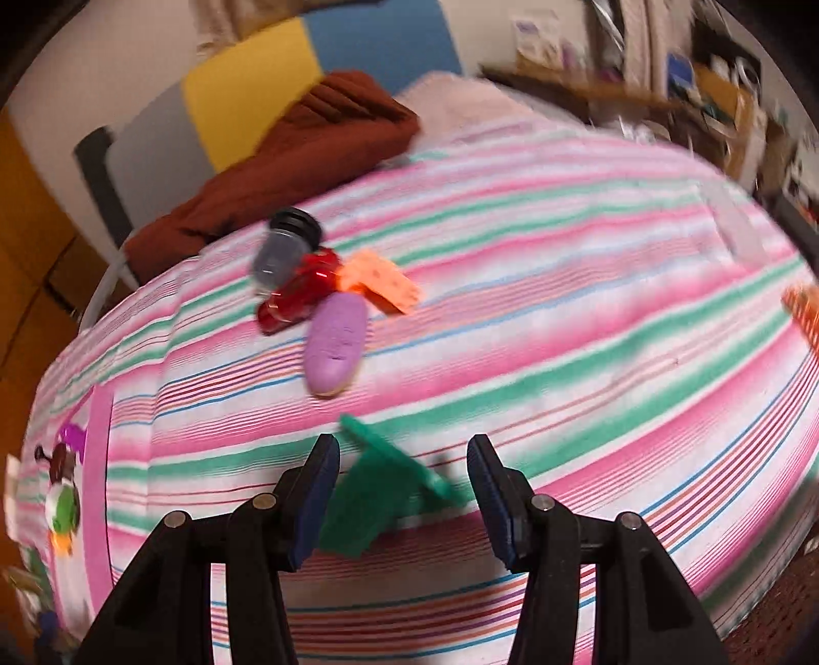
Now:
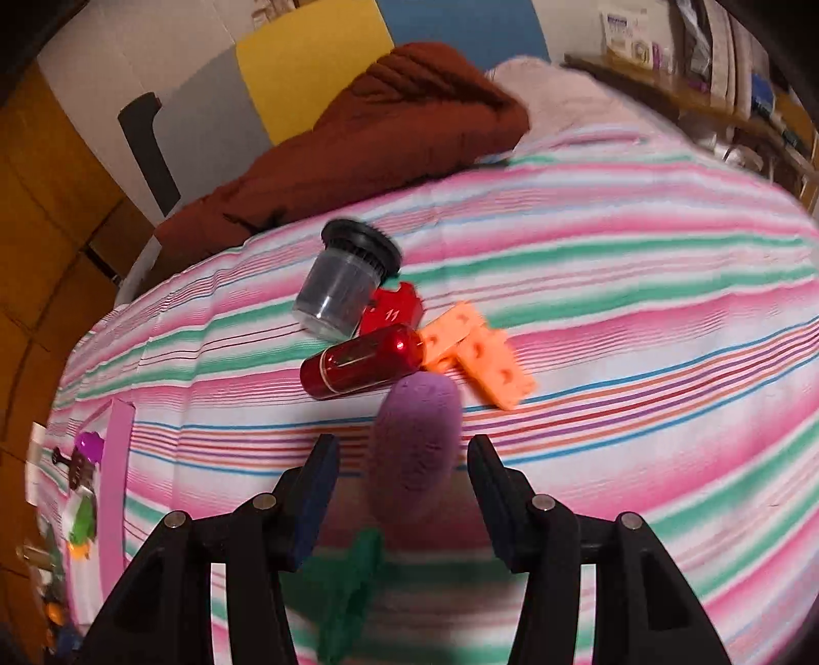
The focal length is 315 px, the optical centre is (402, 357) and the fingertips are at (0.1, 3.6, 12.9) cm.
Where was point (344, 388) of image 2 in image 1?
[286, 315]
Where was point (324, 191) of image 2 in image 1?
[264, 201]
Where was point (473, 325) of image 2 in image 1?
[374, 262]
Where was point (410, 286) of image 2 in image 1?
[330, 250]
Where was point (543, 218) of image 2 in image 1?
[432, 193]
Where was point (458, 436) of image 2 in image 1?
[364, 335]
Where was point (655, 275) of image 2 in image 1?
[524, 218]
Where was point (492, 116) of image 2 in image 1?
[394, 127]
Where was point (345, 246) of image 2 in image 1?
[283, 226]
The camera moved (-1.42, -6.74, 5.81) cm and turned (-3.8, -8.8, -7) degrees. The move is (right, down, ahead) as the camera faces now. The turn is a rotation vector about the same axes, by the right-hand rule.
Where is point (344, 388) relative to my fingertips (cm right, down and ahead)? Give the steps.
Same point in image 1: (286, 315)
Lens distortion: small
Without the rotation = (286, 315) rotated by (3.8, 8.8, 7) degrees = (344, 285)
Parallax in y = 285 - 388 = -103 px
Pixels from centre = 285 - 357 = -72 px
Depth = (focal length * move down - pixels from centre * move ahead) / parallax = (315 * (-6.74) - (-72) * 5.81) / (-103) = (-2123.1 - (-418.32)) / (-103) = -1704.78 / (-103) = 16.6 cm
Right of the camera = (x - centre x) * depth / focal length = (344 - 402) * 16.6 / 315 = -3.1 cm
Down from the camera = (y - centre y) * depth / focal length = (388 - 357) * 16.6 / 315 = 1.6 cm
Offset = (right, down, depth) - fingertips = (-3.1, 1.6, 16.6) - (0.1, 3.6, 12.9) = (-3.2, -2.0, 3.7) cm
If I closed now, would that point be between the fingertips? no
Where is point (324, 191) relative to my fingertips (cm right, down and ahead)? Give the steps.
Same point in image 1: (264, 201)
Lens distortion: too large to triangulate
Depth ≈ 26.5 cm
Right of the camera ≈ -7.4 cm
Down from the camera ≈ -15.9 cm
Offset = (right, down, depth) - fingertips = (-7.4, -15.9, 26.5) - (0.1, 3.6, 12.9) = (-7.5, -19.5, 13.6) cm
If I closed now, would that point be between the fingertips? no
